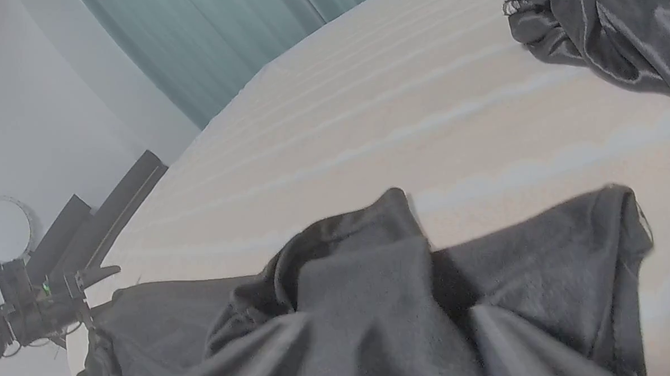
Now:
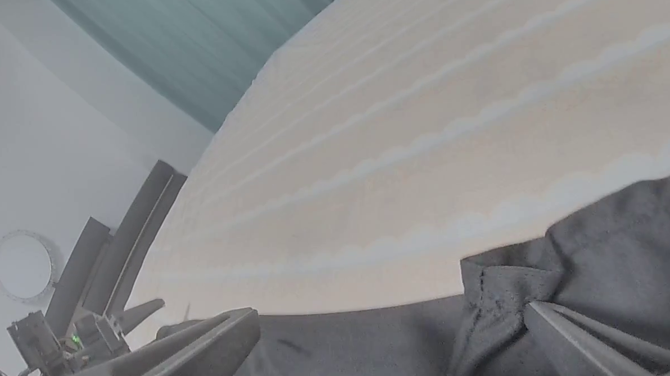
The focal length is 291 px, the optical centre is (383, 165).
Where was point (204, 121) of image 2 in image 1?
[196, 119]
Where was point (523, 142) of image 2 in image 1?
[341, 181]
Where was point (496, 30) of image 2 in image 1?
[380, 88]
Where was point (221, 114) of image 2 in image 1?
[209, 116]
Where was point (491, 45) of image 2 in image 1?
[370, 101]
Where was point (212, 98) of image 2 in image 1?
[207, 99]
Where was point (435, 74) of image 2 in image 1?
[331, 119]
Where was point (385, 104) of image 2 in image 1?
[297, 137]
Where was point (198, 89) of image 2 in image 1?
[194, 88]
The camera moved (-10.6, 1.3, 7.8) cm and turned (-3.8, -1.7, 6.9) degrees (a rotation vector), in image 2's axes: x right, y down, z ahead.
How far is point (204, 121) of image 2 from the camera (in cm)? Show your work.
In image 1: (196, 119)
Lens distortion: too large to triangulate
Depth by eye ≈ 222.1 cm
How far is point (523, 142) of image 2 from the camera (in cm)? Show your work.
In image 1: (341, 181)
Lens distortion: too large to triangulate
Depth by eye ≈ 15.7 cm
